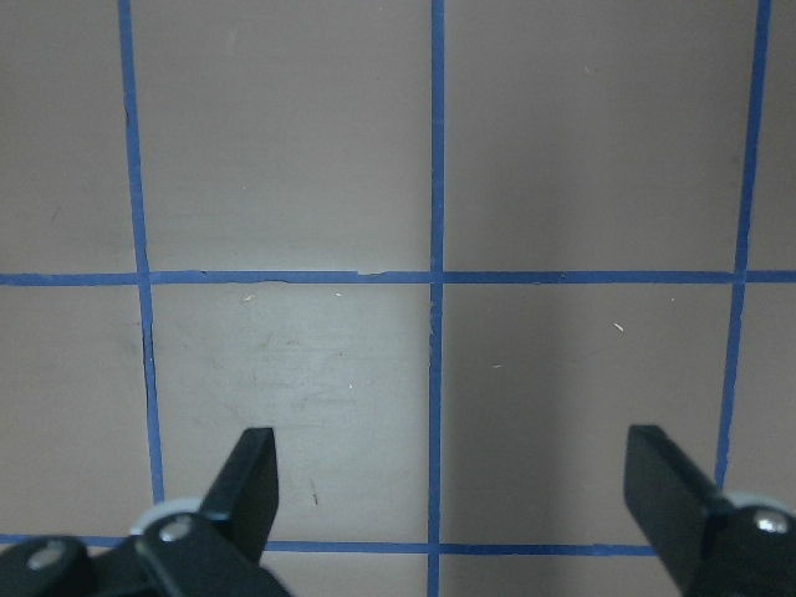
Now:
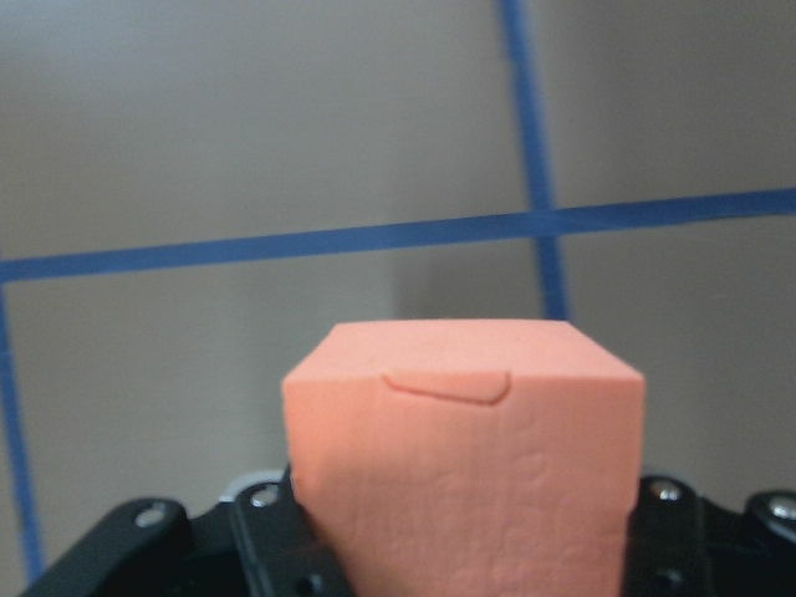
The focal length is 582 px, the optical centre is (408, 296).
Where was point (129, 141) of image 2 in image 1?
out of view
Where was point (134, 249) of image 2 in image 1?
out of view
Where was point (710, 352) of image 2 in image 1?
[510, 39]
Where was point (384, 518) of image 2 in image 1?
out of view
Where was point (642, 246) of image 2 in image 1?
out of view
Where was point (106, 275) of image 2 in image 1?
out of view
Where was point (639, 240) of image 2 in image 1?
out of view
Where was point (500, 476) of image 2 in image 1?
out of view
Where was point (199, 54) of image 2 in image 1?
out of view
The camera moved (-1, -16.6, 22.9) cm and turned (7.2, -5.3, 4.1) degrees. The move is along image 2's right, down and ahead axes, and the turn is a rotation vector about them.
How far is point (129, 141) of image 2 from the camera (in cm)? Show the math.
Same point in image 1: out of view, so can't triangulate
Depth by eye ≈ 24.4 cm
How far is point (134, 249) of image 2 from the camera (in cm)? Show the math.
Same point in image 1: out of view, so can't triangulate
Depth by eye ≈ 24.6 cm
